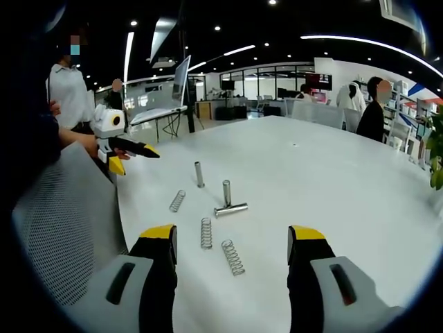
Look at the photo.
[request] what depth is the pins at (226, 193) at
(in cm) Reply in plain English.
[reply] The camera sees the pins at (226, 193) at a depth of 23.4 centimeters.
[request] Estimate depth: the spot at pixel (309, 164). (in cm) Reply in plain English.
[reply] The spot at pixel (309, 164) is at a depth of 38.7 centimeters.
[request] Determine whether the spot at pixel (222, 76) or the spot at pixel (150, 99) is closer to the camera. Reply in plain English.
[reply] Of the spot at pixel (222, 76) and the spot at pixel (150, 99), the lower depth value goes to the spot at pixel (150, 99).
